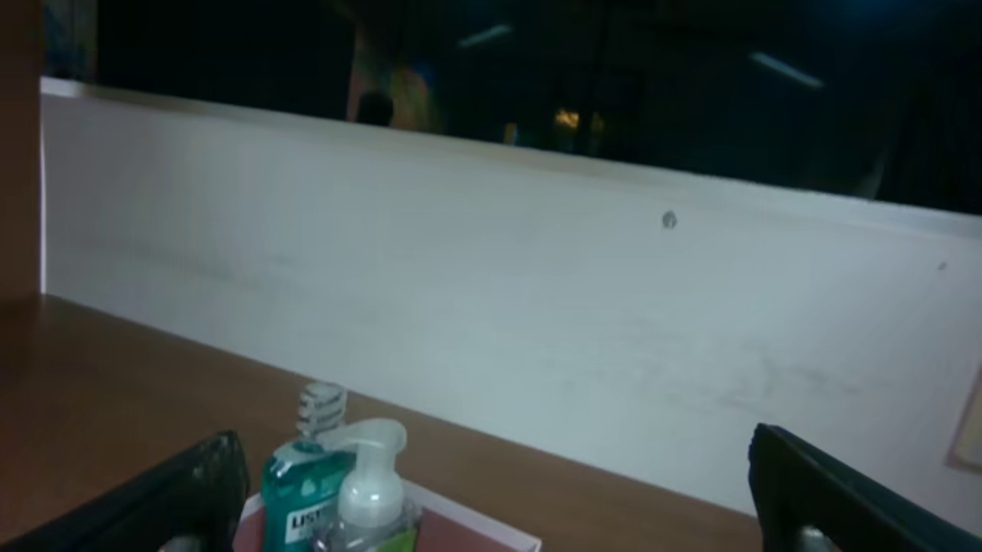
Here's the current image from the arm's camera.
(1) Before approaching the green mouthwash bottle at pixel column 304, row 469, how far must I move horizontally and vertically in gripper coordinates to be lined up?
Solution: 12.6 centimeters left and 19.2 centimeters down
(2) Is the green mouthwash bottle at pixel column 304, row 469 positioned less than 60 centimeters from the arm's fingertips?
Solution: yes
